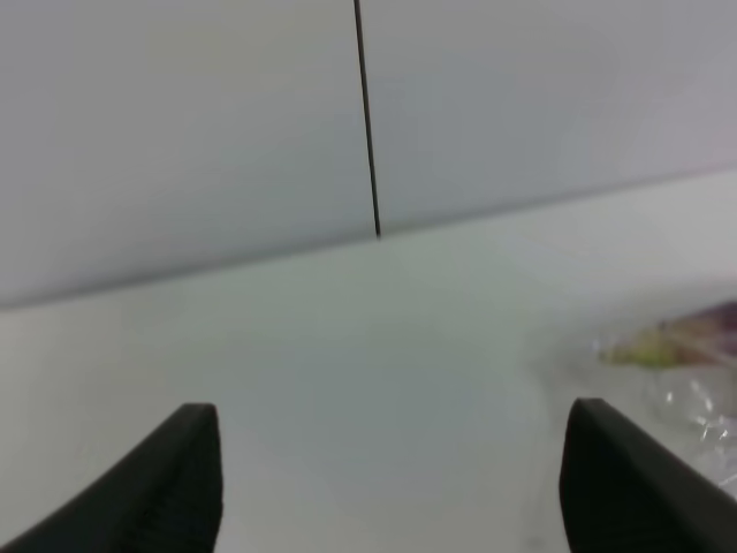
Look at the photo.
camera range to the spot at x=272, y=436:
476 millimetres
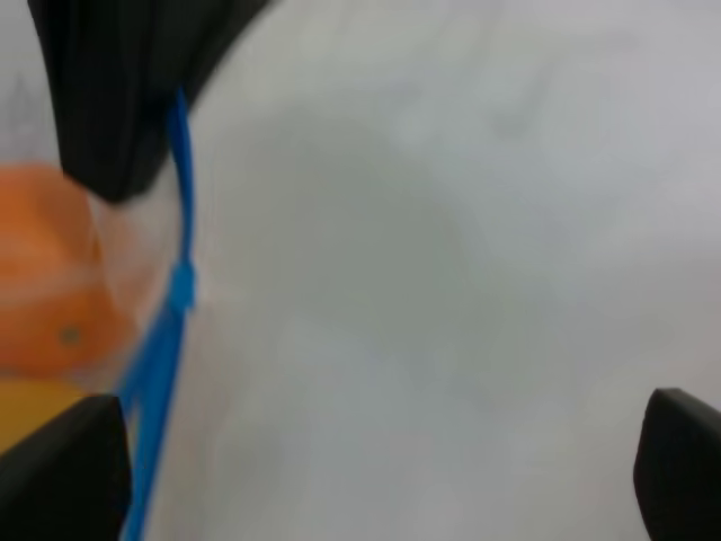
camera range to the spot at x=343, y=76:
318 millimetres
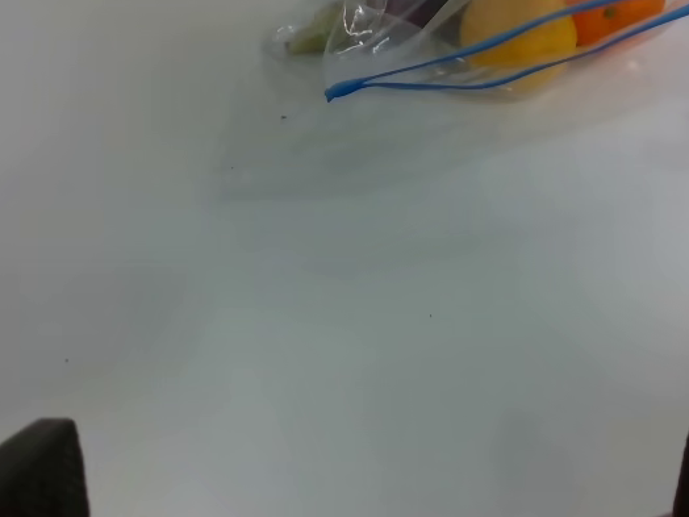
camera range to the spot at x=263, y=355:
403 millimetres
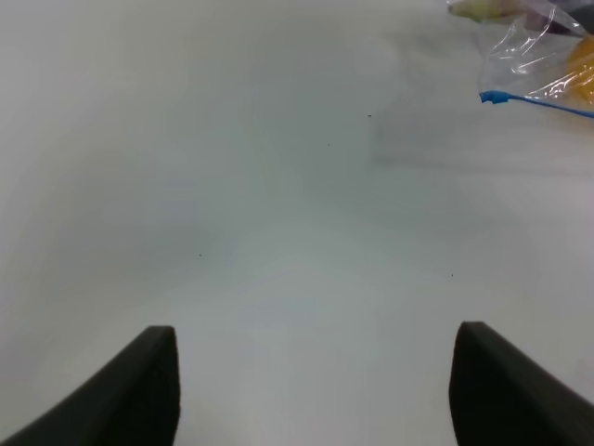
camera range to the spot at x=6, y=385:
356 millimetres
